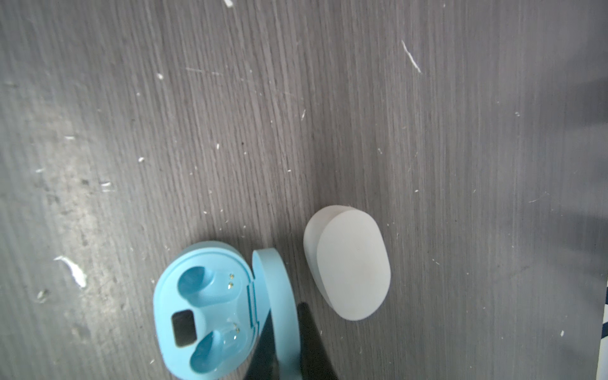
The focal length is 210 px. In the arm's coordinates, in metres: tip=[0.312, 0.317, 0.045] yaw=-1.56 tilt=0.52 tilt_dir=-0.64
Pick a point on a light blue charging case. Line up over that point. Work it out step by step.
Light blue charging case: at (214, 304)
Spot straight below the gripper: (271, 281)
Error right in the image ~ -0.031 m
Error up in the image ~ 0.005 m, ignoring height (the point only appears below the landing spot because of the viewpoint)
Image right, in the arm's axes = (cos(yaw), sin(yaw)) = (cos(-1.56), sin(-1.56)) = (0.011, -1.000)
Image up, in the arm's axes = (-sin(yaw), cos(yaw)) = (1.000, 0.011)
Move = error right * image right + error up * image up = -0.031 * (0.011, -1.000) + 0.005 * (1.000, 0.011) = (0.005, 0.031) m
Target = tip + move = (0.312, 0.317) + (0.005, 0.031) = (0.317, 0.348) m
Length of the move = sqrt(0.005**2 + 0.031**2) = 0.031 m
Lined up before moving (within 0.02 m)? 0.031 >= 0.02, so no
